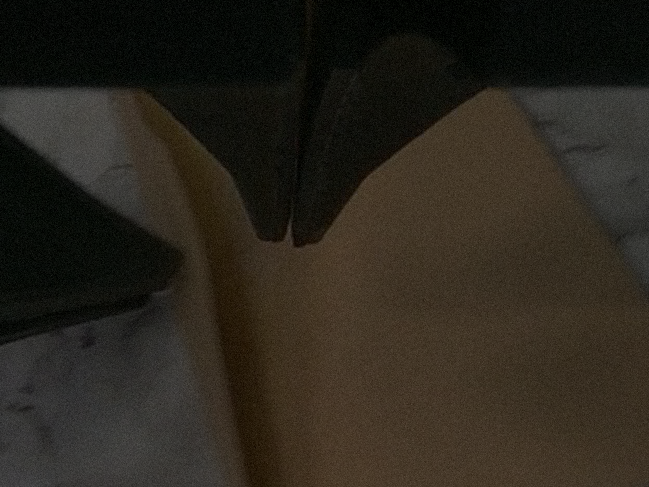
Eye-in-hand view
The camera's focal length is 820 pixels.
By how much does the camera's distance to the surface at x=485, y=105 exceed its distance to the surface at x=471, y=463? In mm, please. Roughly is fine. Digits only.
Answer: 35
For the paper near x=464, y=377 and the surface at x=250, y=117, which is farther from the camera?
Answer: paper near x=464, y=377
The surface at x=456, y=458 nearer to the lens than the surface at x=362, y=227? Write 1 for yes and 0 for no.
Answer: 1
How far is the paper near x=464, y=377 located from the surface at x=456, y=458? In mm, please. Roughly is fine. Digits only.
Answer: 18
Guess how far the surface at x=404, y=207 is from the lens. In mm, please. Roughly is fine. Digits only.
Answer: 210
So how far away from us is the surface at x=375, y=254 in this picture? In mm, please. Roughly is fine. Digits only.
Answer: 209
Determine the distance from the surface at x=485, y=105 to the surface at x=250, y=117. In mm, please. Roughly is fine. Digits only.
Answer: 131
